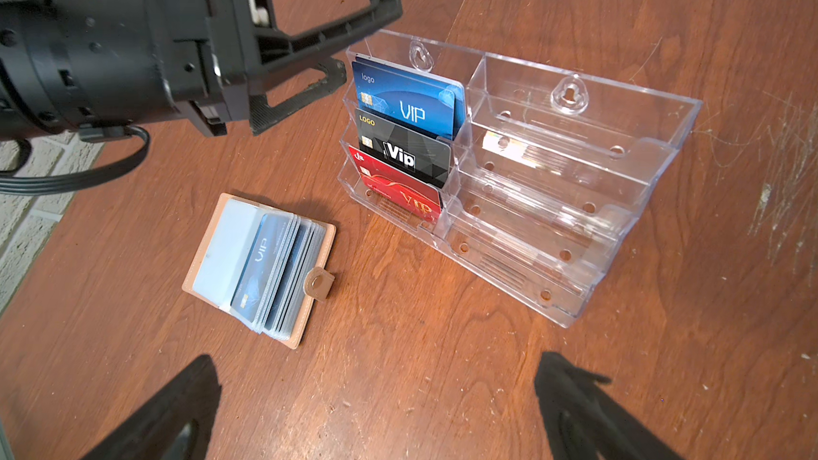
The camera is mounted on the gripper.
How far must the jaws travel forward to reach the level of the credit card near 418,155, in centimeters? 15.3 centimeters ahead.
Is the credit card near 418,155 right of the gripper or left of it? That's right.
